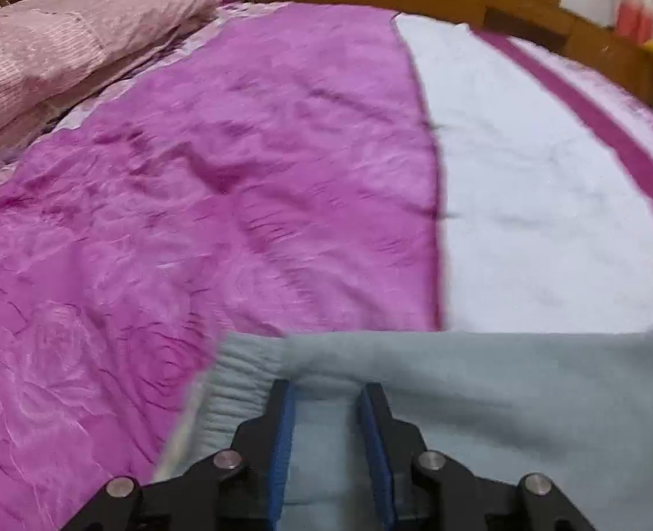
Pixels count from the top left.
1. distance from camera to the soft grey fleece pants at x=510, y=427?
11.6 cm
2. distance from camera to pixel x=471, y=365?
12.7 cm
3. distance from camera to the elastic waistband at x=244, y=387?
11.5 cm
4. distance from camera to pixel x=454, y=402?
11.8 cm
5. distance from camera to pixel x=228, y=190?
22.6 cm
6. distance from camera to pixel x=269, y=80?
38.9 cm
